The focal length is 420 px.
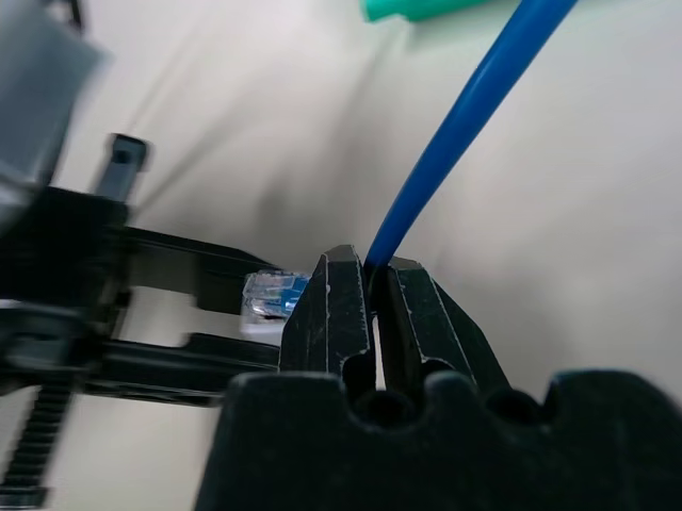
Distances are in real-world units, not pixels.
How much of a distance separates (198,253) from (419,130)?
0.10 metres

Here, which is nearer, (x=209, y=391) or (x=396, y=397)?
(x=396, y=397)

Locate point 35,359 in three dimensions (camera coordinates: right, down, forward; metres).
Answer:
(-0.067, 0.024, 0.093)

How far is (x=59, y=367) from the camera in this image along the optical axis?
9.6 cm

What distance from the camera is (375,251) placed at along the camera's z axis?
4.12 inches

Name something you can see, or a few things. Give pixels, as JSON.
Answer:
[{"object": "blue cable", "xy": [460, 129]}]

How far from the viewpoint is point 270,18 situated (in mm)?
254

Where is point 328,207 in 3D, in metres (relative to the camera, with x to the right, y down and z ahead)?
(-0.002, -0.019, 0.179)

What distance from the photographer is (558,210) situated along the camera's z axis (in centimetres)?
14.0

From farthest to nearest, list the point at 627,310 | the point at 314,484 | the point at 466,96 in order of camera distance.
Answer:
the point at 627,310 → the point at 466,96 → the point at 314,484

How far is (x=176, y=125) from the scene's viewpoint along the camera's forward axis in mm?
248

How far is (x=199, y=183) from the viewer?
0.715 feet

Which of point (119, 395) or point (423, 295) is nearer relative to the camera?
point (423, 295)

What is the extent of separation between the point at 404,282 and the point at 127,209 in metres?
0.07

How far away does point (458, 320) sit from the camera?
76 mm

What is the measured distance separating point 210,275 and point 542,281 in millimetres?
106

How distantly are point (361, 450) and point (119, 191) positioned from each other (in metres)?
0.10

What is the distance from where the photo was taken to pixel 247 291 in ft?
0.41
